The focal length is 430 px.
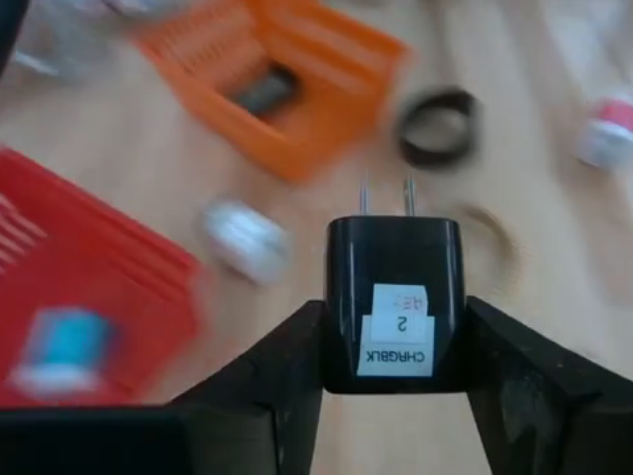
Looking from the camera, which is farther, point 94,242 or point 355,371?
point 94,242

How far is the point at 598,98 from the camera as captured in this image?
1.005ft

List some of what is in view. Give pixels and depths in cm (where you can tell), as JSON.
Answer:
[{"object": "prongs", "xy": [410, 199]}, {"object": "black charger plug", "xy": [396, 297], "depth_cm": 8.9}]

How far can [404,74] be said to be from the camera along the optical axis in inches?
13.35

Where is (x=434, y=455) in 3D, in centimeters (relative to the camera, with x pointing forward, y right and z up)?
(18.5, 5.3, -9.8)

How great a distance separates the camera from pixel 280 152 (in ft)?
0.808

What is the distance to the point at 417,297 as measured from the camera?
90 millimetres

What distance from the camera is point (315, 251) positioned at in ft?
0.827

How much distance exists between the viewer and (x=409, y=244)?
0.309ft

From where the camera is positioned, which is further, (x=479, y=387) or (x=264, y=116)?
(x=264, y=116)

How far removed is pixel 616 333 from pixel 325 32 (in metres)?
0.266

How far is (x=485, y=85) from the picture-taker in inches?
12.77

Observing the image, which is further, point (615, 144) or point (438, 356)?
point (615, 144)

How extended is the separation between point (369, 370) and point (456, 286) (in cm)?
2.7

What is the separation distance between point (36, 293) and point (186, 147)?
0.426ft

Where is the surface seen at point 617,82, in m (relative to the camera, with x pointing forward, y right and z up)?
(0.314, 0.238, 0.123)

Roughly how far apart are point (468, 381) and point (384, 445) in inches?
4.65

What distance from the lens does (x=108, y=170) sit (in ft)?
1.001
